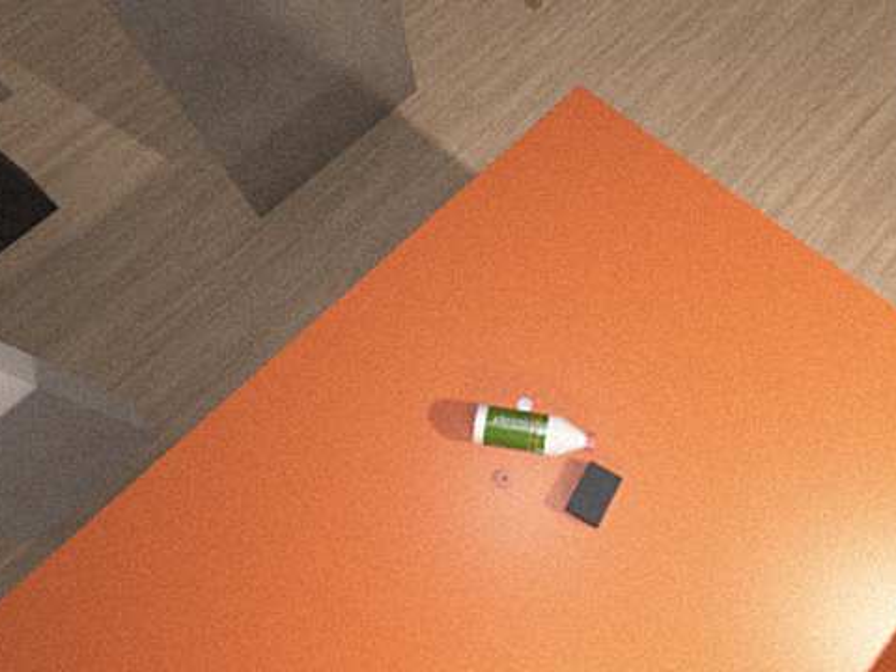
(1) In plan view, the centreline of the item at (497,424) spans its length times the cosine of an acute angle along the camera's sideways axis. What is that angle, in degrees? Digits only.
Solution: 11
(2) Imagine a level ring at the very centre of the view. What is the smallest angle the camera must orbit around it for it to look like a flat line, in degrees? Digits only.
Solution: 68
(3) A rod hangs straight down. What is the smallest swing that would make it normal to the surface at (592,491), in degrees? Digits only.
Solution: 0
